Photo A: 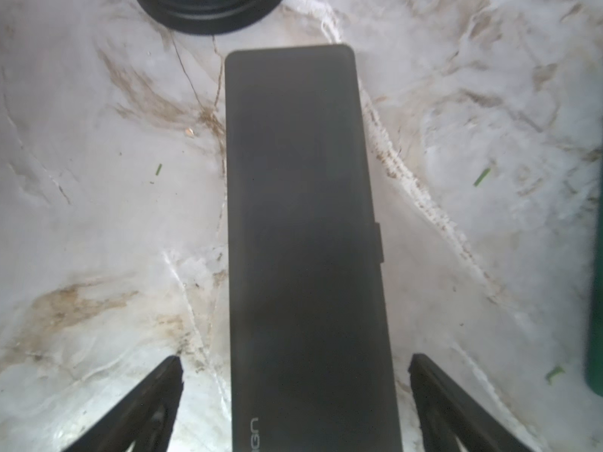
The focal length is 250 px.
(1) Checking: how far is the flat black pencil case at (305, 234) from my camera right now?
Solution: 116 millimetres.
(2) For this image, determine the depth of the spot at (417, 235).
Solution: 141 millimetres.
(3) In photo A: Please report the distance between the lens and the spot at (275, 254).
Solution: 114 millimetres.
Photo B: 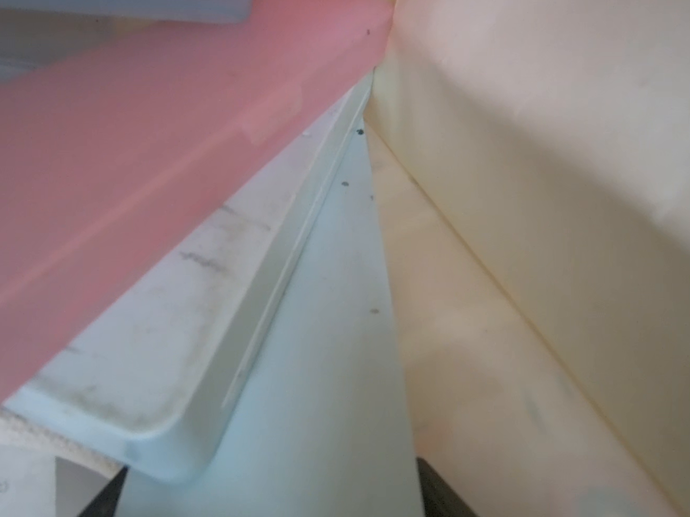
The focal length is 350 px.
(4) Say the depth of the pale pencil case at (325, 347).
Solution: 96 millimetres.
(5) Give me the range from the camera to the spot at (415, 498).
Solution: 77 millimetres.
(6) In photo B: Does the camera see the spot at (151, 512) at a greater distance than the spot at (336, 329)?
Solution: No.
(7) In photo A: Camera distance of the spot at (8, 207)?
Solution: 142 millimetres.
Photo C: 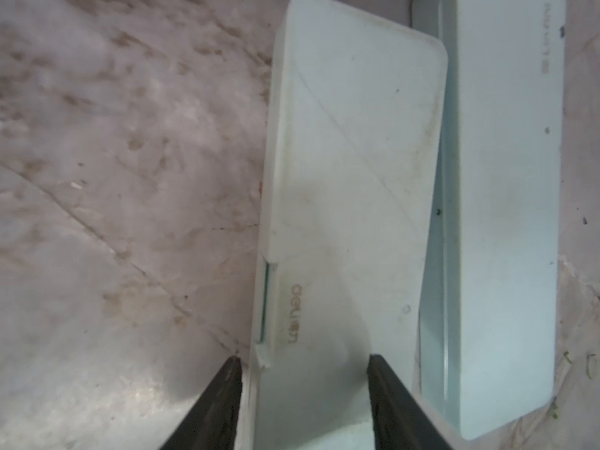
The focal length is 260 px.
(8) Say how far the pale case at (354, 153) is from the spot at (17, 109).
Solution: 108 millimetres.
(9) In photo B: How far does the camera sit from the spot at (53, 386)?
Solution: 57 millimetres.
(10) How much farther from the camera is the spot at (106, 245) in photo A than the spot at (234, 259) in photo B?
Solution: 54 millimetres.
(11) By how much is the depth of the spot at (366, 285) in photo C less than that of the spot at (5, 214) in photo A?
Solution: 48 millimetres.
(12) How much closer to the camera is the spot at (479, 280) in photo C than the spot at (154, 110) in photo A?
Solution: 41 millimetres.
